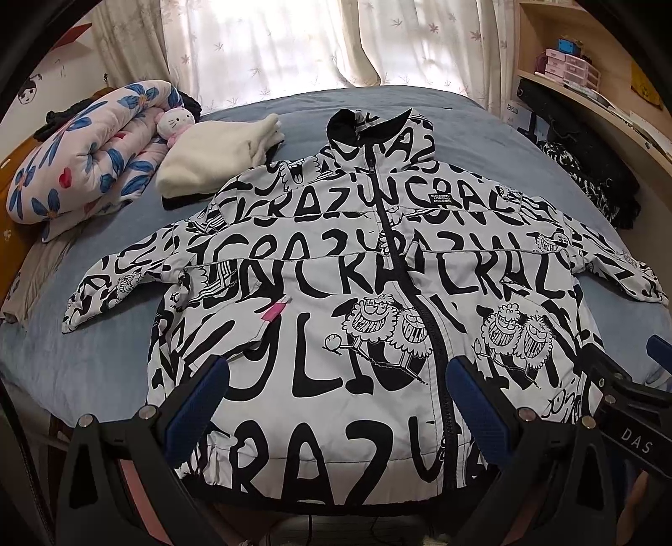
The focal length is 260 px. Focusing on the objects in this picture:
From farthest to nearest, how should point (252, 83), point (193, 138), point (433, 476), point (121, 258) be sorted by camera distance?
point (252, 83) → point (193, 138) → point (121, 258) → point (433, 476)

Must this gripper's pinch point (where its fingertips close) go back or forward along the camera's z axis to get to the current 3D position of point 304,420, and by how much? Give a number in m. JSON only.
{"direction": "forward", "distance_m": 0.067}

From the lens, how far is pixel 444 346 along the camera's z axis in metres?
0.217

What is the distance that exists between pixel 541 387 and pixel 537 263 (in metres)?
0.203

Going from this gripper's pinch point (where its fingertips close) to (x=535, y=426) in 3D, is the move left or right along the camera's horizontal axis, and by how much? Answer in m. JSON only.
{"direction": "right", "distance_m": 0.062}

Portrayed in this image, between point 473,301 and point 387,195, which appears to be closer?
point 473,301

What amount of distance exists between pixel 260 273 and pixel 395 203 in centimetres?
25.7

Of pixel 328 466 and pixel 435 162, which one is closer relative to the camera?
pixel 328 466

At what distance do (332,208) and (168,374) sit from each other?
0.351 metres

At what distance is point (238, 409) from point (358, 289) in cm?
19.0

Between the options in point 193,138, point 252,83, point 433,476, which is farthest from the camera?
point 252,83

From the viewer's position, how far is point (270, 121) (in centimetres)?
52.9

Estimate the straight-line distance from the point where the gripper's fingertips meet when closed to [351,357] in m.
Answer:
0.103

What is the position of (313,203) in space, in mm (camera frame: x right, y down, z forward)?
(-38, -147, 445)

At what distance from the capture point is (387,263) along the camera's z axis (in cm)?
34.3

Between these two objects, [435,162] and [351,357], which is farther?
[435,162]

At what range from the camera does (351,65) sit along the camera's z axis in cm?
93.9

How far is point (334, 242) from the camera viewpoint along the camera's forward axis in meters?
0.382

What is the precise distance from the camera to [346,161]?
0.513 metres

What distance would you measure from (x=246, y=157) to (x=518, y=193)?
0.578 m

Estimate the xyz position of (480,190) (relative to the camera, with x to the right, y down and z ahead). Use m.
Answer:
(0.286, -0.188, 0.428)

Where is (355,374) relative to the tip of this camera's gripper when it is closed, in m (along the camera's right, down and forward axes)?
(0.019, 0.045, 0.091)

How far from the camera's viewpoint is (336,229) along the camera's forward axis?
396mm

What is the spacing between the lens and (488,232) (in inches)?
14.08

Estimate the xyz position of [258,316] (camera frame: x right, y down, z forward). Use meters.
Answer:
(-0.087, 0.035, 0.280)

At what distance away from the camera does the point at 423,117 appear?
0.501 meters

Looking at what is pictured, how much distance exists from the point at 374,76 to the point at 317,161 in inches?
37.79
